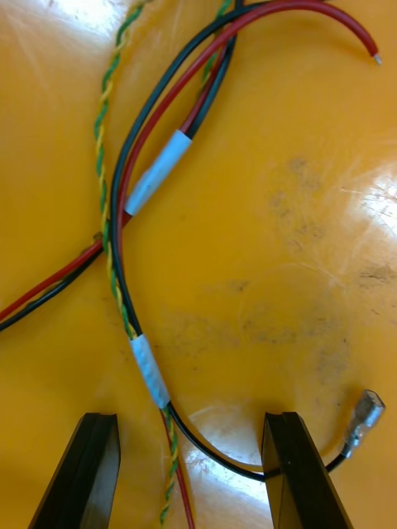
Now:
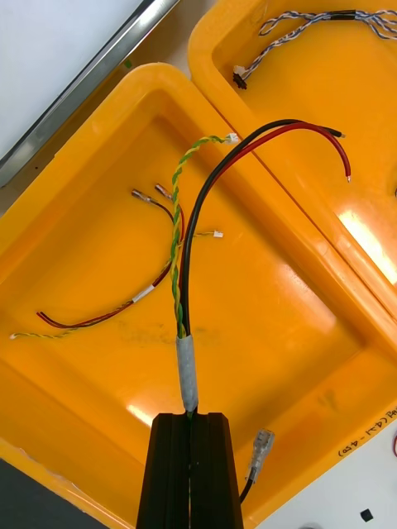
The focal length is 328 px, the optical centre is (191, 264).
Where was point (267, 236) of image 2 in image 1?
out of view
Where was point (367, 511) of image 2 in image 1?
out of view
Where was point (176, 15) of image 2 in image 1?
out of view
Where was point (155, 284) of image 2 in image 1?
[189, 131]
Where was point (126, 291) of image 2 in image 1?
[97, 186]
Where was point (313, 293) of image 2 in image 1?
out of view
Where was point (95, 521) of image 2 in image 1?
out of view
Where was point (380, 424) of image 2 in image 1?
out of view
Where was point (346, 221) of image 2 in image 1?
out of view
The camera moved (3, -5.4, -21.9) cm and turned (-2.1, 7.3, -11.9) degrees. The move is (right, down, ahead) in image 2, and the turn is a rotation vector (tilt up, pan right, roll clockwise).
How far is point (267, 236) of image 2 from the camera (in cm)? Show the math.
Same point in image 1: out of view, so can't triangulate
Estimated depth ≈ 29.5 cm
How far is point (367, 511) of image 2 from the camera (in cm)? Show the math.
Same point in image 1: out of view, so can't triangulate
Estimated depth ≈ 39.7 cm
